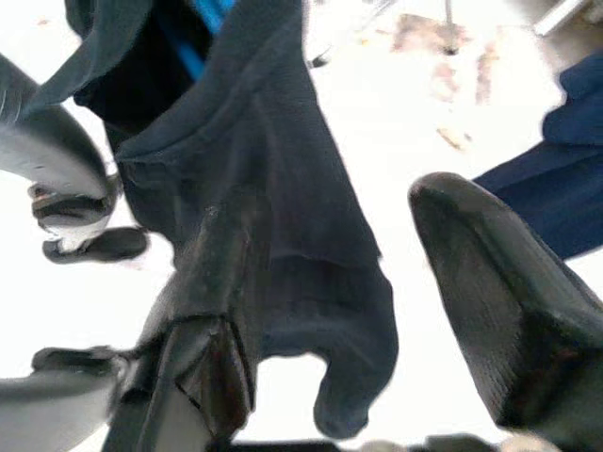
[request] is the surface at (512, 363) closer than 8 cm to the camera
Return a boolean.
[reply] True
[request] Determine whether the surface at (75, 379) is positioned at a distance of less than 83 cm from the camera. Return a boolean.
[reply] True
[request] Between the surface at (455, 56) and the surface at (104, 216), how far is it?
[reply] Approx. 101.7 cm
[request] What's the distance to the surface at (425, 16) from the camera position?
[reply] Approx. 110.0 cm
